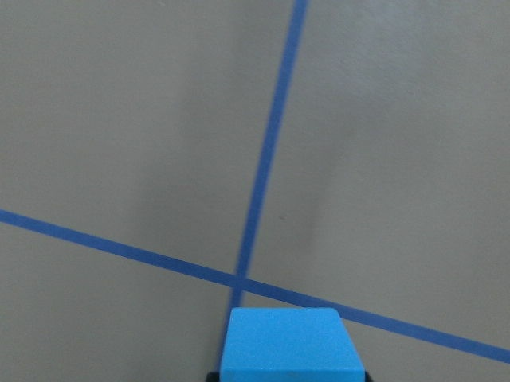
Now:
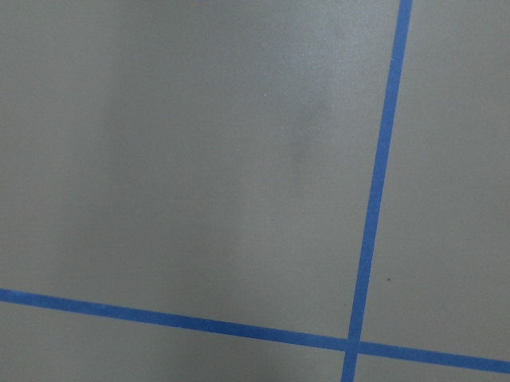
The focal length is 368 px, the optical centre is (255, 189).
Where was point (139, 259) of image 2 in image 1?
[35, 169]
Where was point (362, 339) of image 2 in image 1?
[246, 276]
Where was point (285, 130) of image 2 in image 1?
[187, 46]
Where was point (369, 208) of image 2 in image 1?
[269, 138]
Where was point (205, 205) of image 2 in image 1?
[100, 121]
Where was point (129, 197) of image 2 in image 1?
[28, 107]
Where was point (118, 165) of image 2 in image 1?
[20, 74]
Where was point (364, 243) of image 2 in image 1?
[260, 176]
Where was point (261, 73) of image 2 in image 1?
out of view
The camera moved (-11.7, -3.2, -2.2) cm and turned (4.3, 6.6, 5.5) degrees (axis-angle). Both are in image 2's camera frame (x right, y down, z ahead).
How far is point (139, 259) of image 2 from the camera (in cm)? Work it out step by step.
Match in image 1: (35, 169)
Lens distortion: small
Corrected for the turn = (35, 169) rotated by (-4.3, -6.6, -5.5) degrees = (-27, 221)
Disparity in x = -27 - 139 = -166 px
Pixels from centre = -27 - 255 = -282 px
Depth = (focal length * move right - pixels from centre * move ahead) / disparity = (368 * (-11.7) - (-282) * (-2.2)) / (-166) = (-4305.6 - 620.4) / (-166) = -4926 / (-166) = 29.7 cm
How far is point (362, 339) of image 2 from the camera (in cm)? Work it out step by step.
Match in image 1: (246, 276)
Lens distortion: small
Corrected for the turn = (246, 276) rotated by (-4.3, -6.6, -5.5) degrees = (213, 309)
Disparity in x = 213 - 362 = -149 px
Pixels from centre = 213 - 255 = -42 px
Depth = (focal length * move right - pixels from centre * move ahead) / disparity = (368 * (-11.7) - (-42) * (-2.2)) / (-149) = (-4305.6 - 92.4) / (-149) = -4398 / (-149) = 29.5 cm
